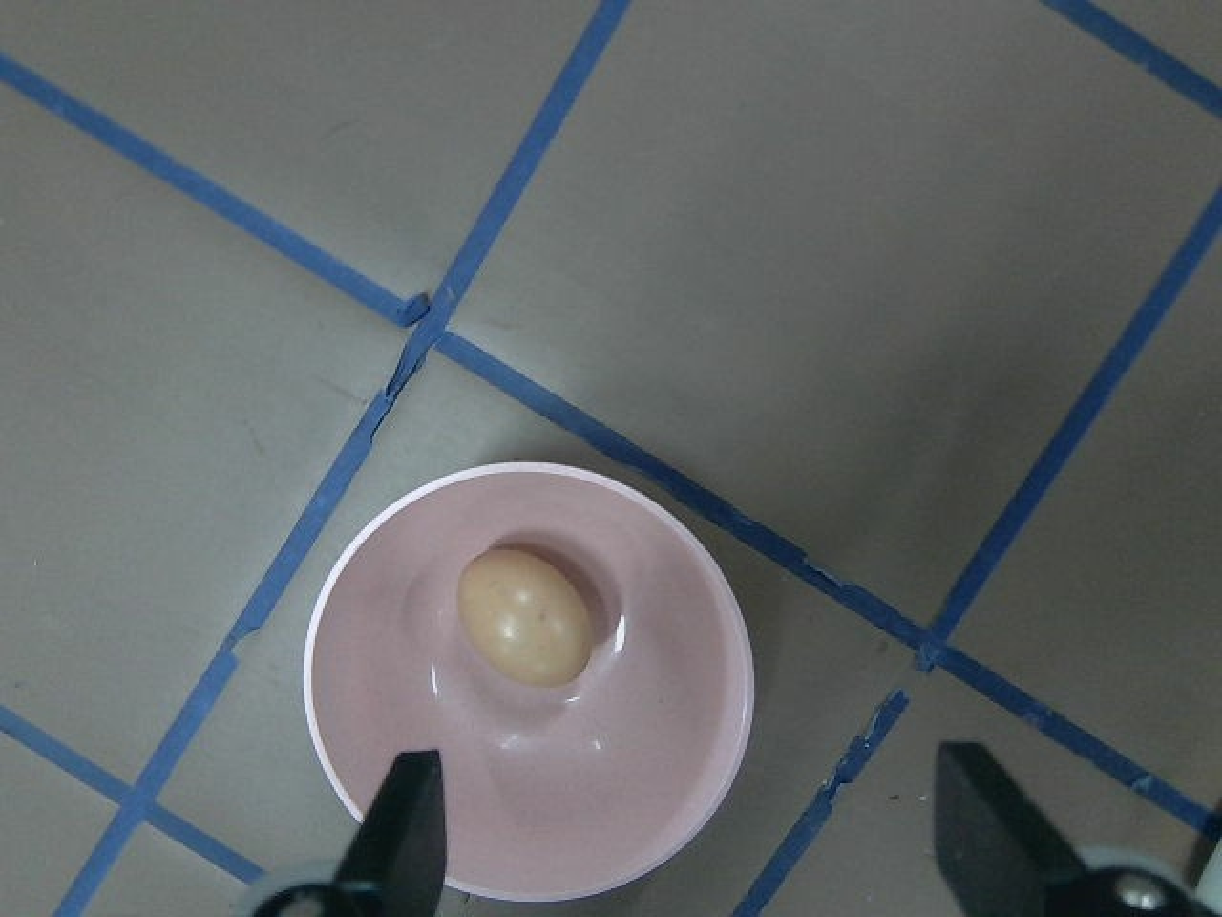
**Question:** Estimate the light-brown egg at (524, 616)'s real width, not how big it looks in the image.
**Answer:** 6 cm

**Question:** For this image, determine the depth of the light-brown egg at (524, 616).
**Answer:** 33 cm

